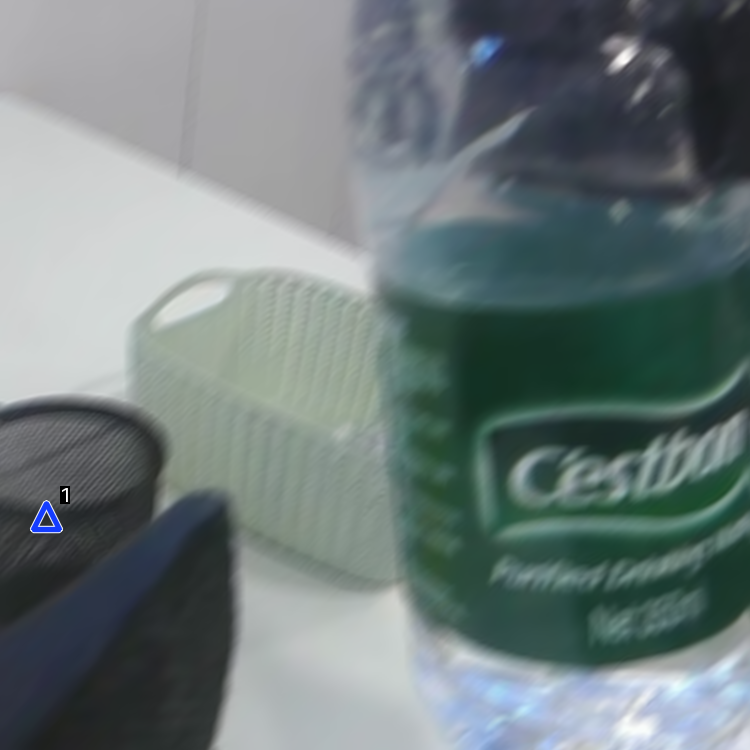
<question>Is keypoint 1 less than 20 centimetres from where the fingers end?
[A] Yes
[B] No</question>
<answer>[B]</answer>
